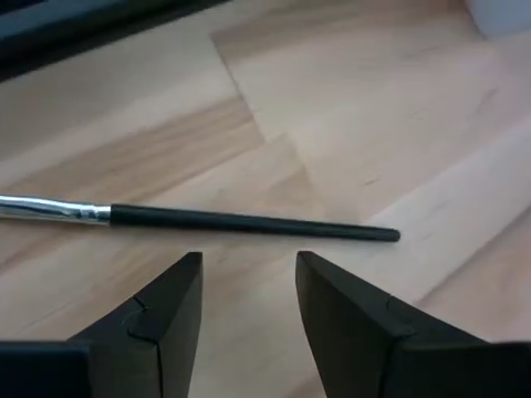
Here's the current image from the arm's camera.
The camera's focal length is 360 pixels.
* **the thin black brush located at x=173, y=217 gripper-relative location (centimetres; count right and up and forward as positive):** [-2.5, +1.2, +0.9]
